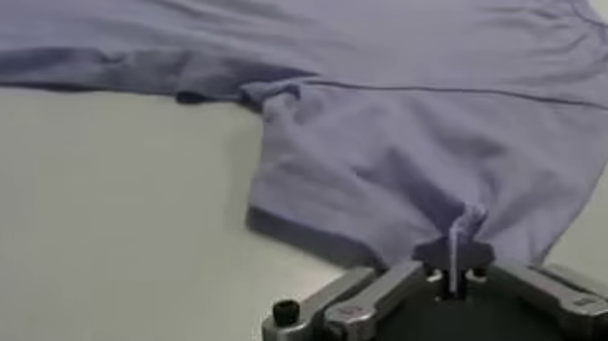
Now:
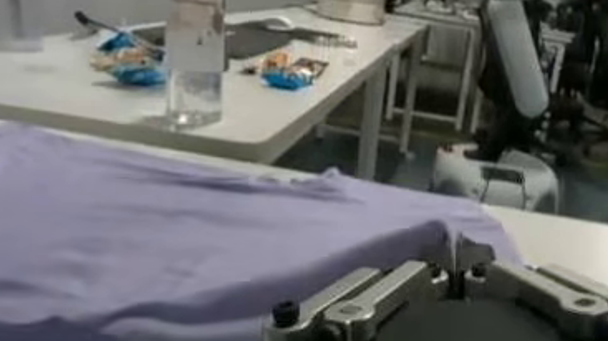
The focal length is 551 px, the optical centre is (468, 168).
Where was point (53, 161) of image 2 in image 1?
out of view
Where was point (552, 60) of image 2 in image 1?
out of view
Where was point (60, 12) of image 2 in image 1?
out of view
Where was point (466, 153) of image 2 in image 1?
out of view
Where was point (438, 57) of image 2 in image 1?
out of view
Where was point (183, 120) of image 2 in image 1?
out of view
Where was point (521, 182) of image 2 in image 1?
out of view
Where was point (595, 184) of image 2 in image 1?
out of view
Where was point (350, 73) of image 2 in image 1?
out of view
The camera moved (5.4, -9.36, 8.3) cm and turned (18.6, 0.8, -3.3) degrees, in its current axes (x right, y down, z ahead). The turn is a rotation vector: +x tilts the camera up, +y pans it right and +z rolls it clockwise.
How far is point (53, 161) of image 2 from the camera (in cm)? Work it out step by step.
Match in image 1: out of view, so can't triangulate
Depth by eye ≈ 54.0 cm
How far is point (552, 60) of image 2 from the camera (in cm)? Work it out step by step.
Match in image 1: out of view, so can't triangulate
Depth by eye ≈ 383.6 cm
